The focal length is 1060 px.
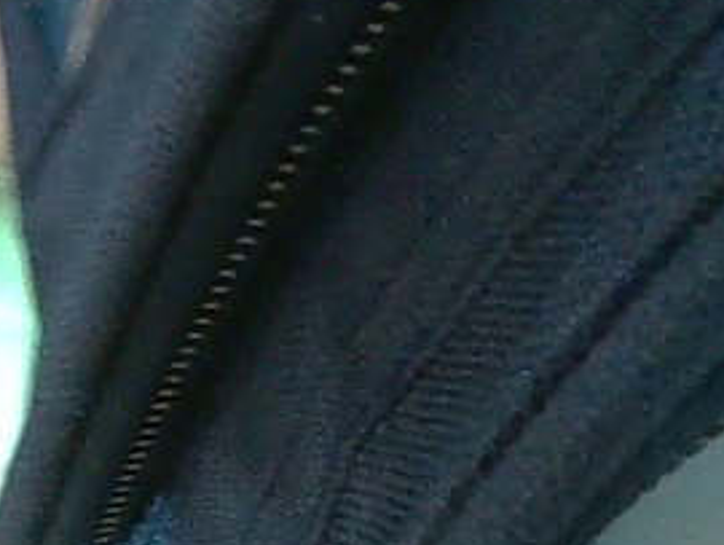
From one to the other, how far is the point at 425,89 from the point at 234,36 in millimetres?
15

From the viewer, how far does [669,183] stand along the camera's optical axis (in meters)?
0.06

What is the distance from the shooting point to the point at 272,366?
90mm

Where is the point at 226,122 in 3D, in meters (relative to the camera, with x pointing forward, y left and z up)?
(0.080, 0.010, 0.011)

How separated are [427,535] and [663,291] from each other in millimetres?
21

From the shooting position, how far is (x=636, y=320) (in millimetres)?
60

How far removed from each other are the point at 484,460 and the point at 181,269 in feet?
0.11

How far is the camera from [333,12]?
0.08m

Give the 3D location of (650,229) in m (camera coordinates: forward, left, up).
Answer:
(0.061, -0.016, 0.002)

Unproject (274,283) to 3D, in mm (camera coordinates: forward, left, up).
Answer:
(88, 7, -1)

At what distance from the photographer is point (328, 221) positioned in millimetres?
86

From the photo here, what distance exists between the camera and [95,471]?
0.10m

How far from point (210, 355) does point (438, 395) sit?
0.03 m

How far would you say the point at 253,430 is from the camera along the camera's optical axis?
90mm

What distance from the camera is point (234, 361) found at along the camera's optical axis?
9.1 cm

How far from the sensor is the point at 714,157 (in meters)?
0.06
